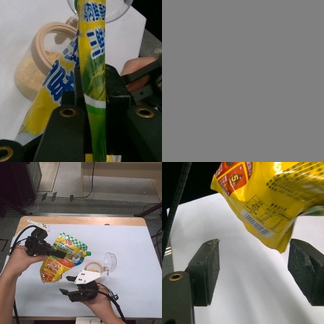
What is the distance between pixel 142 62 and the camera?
0.784 ft

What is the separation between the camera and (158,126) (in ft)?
0.225

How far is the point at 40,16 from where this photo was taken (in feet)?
1.245

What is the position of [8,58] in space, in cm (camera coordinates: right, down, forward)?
(-11.0, -3.4, 31.2)

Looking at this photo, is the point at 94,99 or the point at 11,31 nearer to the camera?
the point at 94,99

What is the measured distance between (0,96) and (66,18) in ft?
0.685

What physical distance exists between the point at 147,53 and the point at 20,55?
58.32 inches

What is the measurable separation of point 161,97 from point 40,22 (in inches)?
10.07

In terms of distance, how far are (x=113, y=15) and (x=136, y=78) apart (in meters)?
0.097

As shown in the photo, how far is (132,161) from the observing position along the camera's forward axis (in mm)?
74

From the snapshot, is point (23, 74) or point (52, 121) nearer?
point (52, 121)

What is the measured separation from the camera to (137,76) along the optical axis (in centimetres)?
20.7

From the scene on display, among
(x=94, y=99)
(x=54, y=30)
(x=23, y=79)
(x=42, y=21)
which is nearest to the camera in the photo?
(x=94, y=99)

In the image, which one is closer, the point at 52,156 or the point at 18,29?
the point at 52,156

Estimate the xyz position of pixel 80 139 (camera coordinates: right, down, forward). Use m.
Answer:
(0.000, 0.018, 0.063)

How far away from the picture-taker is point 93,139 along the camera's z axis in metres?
0.076

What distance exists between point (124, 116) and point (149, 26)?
1.452 meters

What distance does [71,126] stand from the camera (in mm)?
69

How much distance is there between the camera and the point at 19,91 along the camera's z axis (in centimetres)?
30.1

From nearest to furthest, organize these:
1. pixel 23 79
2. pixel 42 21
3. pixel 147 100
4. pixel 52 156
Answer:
pixel 52 156, pixel 147 100, pixel 23 79, pixel 42 21

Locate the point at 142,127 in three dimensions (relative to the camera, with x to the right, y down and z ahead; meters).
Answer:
(0.020, 0.015, 0.068)

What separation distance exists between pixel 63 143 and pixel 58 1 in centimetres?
40.1

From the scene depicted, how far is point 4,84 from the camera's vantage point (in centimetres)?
29.4
